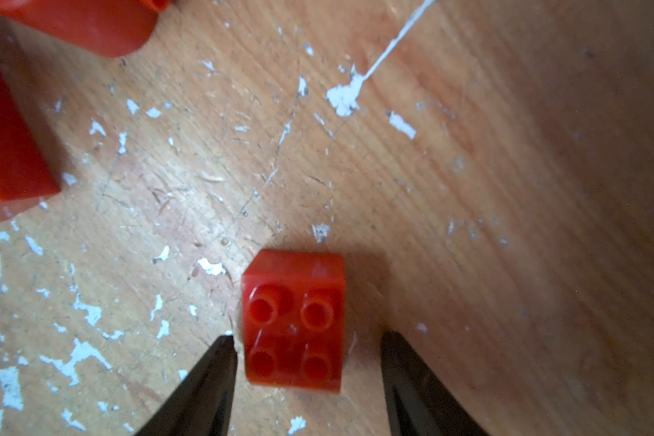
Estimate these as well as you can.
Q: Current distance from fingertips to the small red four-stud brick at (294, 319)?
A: About 0.026 m.
